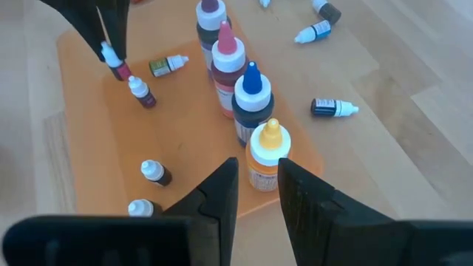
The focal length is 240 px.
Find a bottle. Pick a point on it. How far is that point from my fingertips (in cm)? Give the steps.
Where the fingertips would meet: at (260, 173), depth ≈ 10.9 cm
Bottle: at (253, 98), depth ≈ 17.6 cm
Forward = object depth − fingertip depth = 17.6 − 10.9 = 6.7 cm
Right of the fingertips ≈ 0.2 cm
Down from the fingertips ≈ -4.3 cm
Straight-line distance = √(forward² + right² + down²) = √(6.7² + 0.2² + (-4.3)²) = 8.0 cm
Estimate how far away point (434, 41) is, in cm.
30.2
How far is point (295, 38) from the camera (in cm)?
30.9
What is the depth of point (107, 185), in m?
0.255
